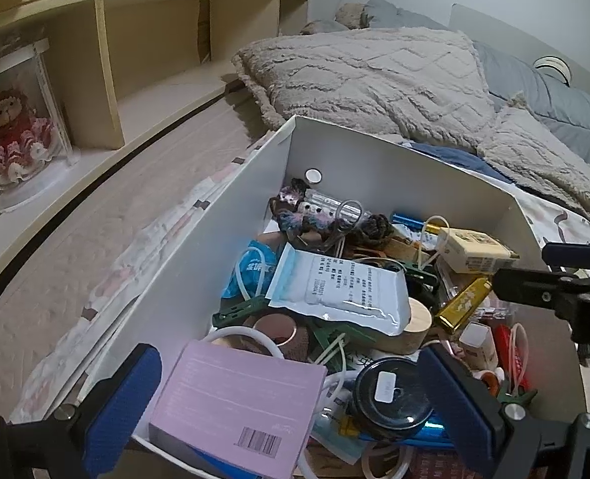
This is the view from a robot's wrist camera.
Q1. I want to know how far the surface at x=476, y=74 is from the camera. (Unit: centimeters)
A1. around 65.1 cm

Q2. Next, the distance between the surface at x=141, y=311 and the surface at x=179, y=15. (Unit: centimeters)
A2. around 95.2 cm

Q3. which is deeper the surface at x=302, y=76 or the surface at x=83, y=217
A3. the surface at x=302, y=76

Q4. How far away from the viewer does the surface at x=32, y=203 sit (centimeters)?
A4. around 31.1 cm

